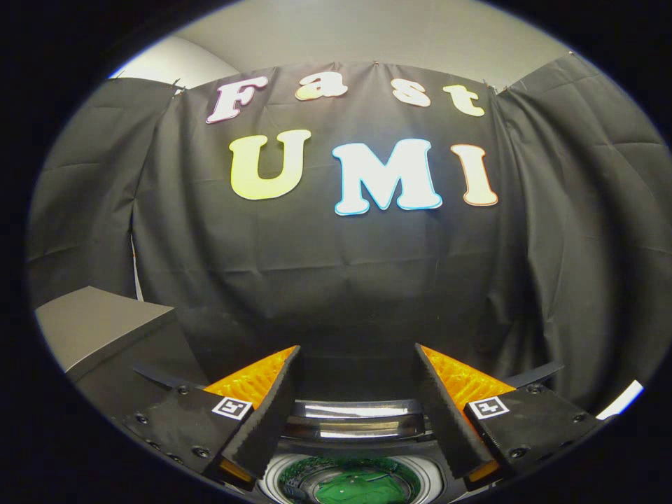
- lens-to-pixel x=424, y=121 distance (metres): 0.688
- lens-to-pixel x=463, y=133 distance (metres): 0.673
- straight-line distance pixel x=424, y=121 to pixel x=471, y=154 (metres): 0.228
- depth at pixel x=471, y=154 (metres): 0.653
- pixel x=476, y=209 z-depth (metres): 0.659
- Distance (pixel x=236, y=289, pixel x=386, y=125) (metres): 0.833
